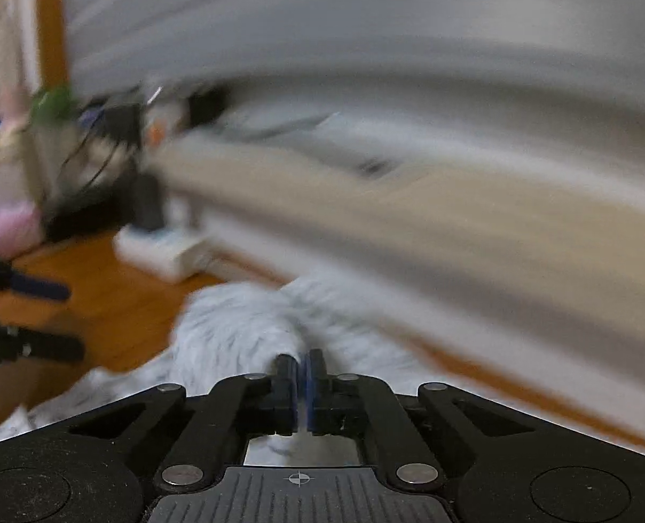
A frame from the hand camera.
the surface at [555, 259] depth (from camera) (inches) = 7
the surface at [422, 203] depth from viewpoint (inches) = 9
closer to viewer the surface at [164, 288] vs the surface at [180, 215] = surface at [164, 288]
